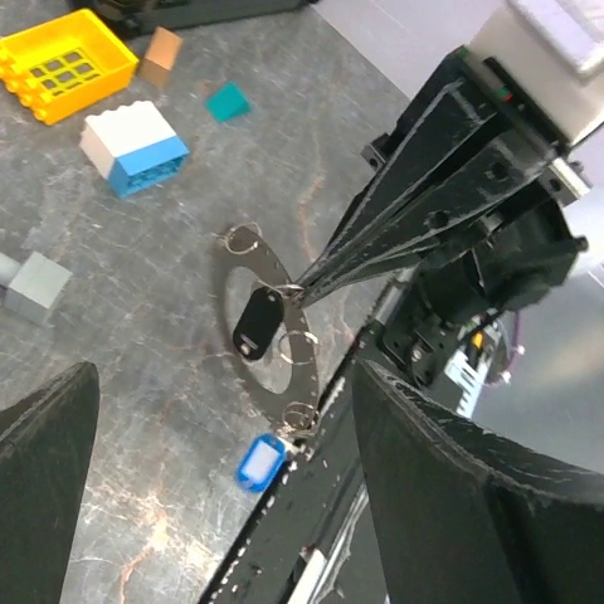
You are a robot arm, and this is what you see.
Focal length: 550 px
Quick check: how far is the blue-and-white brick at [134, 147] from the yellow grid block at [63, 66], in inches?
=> roughly 4.6 inches
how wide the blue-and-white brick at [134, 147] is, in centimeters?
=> 7.2 centimeters or so.
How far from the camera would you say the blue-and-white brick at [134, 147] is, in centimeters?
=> It's about 43.0 centimeters away.
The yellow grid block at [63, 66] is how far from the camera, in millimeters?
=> The camera is 471 millimeters from the yellow grid block at [63, 66].
